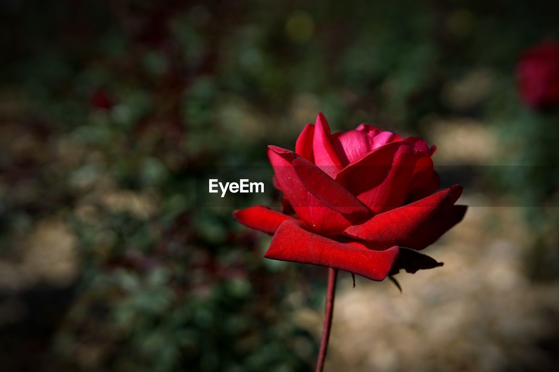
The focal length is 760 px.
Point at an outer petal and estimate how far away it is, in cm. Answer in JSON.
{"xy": [329, 252], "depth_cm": 31.7}
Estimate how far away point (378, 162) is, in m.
0.320
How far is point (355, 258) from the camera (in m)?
0.315
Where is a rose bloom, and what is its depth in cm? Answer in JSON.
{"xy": [355, 202], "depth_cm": 32.0}
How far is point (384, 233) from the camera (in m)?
0.317
